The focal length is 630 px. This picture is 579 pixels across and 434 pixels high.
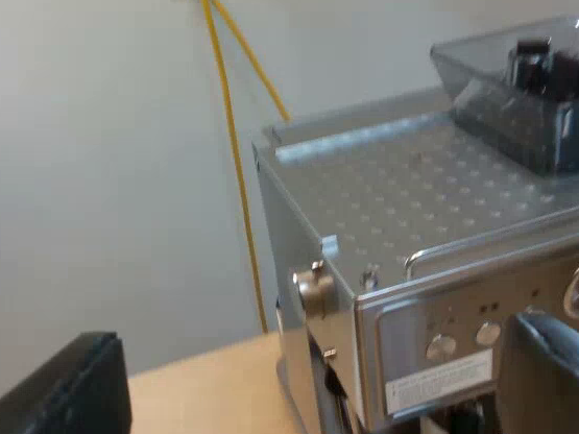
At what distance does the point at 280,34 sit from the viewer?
1.010 m

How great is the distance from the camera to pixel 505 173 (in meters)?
0.432

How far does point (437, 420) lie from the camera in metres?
0.467

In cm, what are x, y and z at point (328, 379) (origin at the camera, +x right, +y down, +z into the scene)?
(3.0, 12.5, 48.4)

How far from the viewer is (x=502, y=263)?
350 millimetres

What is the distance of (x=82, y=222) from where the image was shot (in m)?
1.052

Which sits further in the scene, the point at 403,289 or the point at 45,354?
the point at 45,354

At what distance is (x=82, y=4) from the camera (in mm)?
904

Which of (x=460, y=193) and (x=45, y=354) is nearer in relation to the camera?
(x=460, y=193)

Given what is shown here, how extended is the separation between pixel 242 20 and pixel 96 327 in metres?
0.595

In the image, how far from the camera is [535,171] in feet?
1.397

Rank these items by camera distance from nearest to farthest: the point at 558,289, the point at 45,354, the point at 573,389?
1. the point at 573,389
2. the point at 558,289
3. the point at 45,354

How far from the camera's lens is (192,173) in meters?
1.072

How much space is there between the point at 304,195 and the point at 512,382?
1.087 ft

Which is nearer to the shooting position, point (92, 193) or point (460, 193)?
point (460, 193)

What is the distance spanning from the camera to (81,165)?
1010mm

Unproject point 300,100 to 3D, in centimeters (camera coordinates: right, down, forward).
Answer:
(1.9, -19.7, 107.5)

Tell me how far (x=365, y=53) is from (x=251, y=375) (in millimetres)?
587

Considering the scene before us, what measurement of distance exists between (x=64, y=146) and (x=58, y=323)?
0.330 m

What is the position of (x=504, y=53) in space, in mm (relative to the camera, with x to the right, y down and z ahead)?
(165, -125, 489)

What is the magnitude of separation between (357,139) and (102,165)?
0.621 meters

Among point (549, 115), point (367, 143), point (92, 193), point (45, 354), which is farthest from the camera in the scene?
point (45, 354)

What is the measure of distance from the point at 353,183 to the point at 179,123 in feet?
2.067
